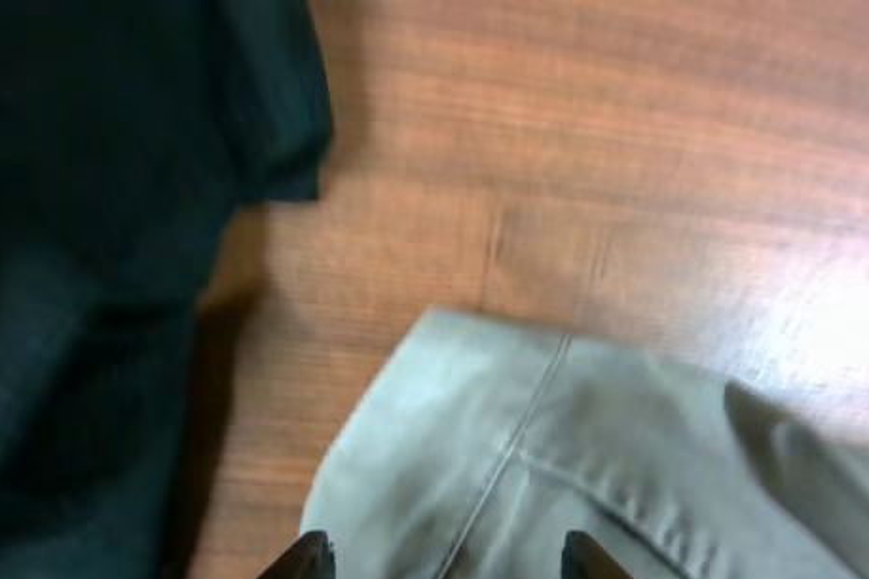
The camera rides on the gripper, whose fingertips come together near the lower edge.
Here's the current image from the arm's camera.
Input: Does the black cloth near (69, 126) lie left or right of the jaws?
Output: left
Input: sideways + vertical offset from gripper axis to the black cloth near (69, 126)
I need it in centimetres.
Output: left by 6.5 centimetres, then up by 6.0 centimetres
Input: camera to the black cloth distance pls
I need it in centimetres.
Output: roughly 10.4 centimetres
